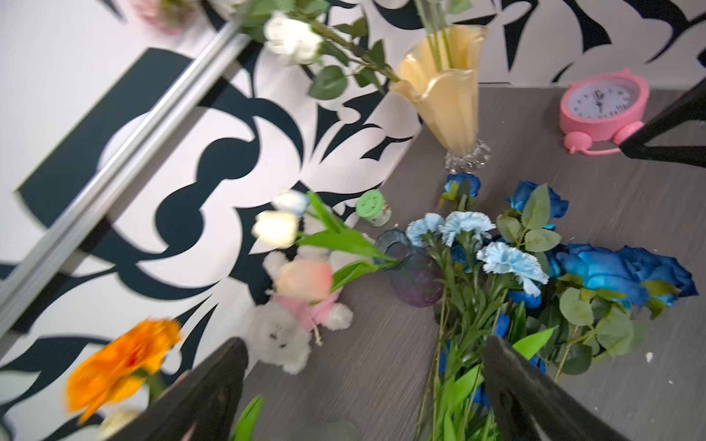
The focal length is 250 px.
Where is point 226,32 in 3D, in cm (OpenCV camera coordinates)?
(-19.0, -24.0, 34.9)

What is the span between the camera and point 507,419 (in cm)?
8.0

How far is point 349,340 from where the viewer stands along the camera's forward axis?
46.8 cm

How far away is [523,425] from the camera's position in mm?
77

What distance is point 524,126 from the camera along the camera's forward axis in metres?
0.498

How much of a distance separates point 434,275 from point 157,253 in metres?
0.458

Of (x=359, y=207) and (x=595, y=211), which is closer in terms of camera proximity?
(x=595, y=211)

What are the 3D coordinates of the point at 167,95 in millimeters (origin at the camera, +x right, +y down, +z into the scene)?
(-265, -151, 339)

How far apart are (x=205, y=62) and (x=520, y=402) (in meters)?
0.462

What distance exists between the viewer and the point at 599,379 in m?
0.284

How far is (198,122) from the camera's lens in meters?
0.394

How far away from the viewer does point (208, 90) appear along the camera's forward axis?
39.1 centimetres

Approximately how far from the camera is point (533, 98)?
517 millimetres

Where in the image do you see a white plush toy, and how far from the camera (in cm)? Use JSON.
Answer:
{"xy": [282, 336], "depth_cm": 45.6}

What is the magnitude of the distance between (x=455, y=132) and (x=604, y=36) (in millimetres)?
299

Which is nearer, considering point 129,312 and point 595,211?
point 595,211

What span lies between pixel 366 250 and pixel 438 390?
211 millimetres

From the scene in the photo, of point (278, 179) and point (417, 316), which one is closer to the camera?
point (417, 316)
